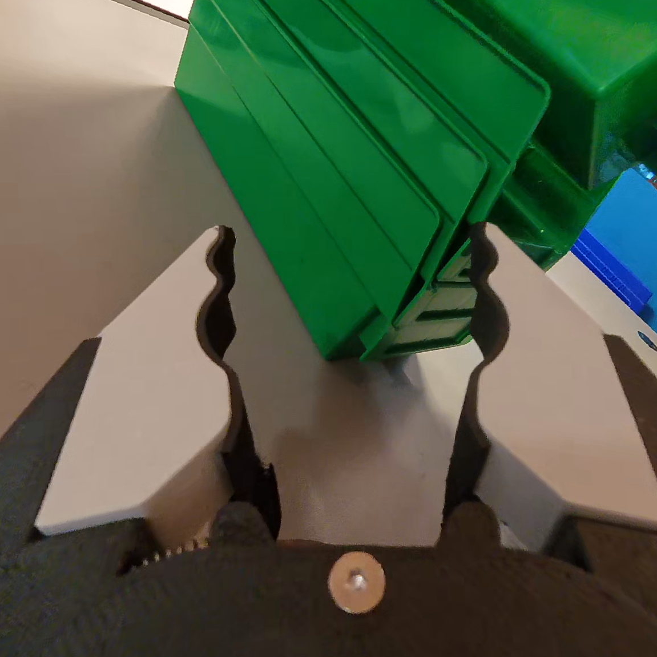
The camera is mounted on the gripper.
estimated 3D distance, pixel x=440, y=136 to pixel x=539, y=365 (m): 0.111
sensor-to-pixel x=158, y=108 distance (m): 0.313
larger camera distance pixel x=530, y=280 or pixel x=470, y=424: pixel x=530, y=280
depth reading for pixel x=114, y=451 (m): 0.073
